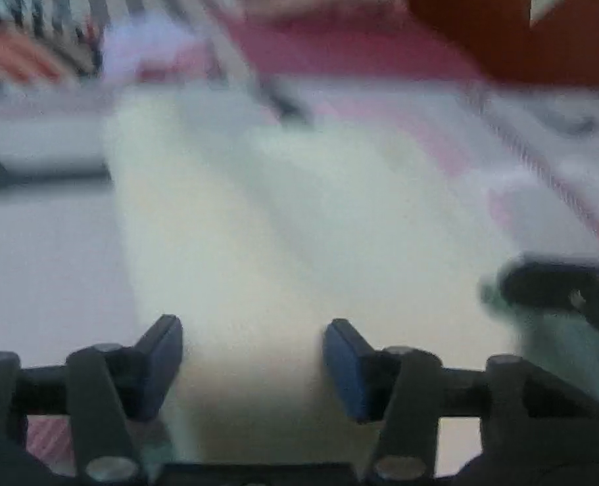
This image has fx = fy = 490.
Question: Am I right that point 457,104 is closer to the camera than point 426,54, or not? Reply YES or NO.
Answer: YES

Question: From where this photo was taken, how far away is point 526,233? Answer in centimetres. No need to be exact.
Answer: Approximately 33 cm.

Question: Can you tell how far point 47,451 is from the camera? Answer in centimetres. No need to be exact.
Answer: Point 47,451 sits about 15 cm away.

Question: Looking at this photo, what's the depth of point 104,123? Answer in centimetres. No need to be exact.
Answer: 30 cm from the camera.

Question: How far is point 120,6 from where the picture was taken? Answer in centimetres. No need to be exact.
Answer: Roughly 113 cm from the viewpoint.

Question: Guess how far point 100,295 is from the lens. Answer in centimetres. No need to be exact.
Answer: Point 100,295 sits about 21 cm away.

Question: Measure the straight-line distance from point 457,104 to point 47,451. Answer in centimetres. No need to be exact.
Answer: It comes to 46 cm.

Question: Please give distance of point 120,6 from point 426,54. Answer in centimetres. No need to be exact.
Answer: The distance is about 86 cm.

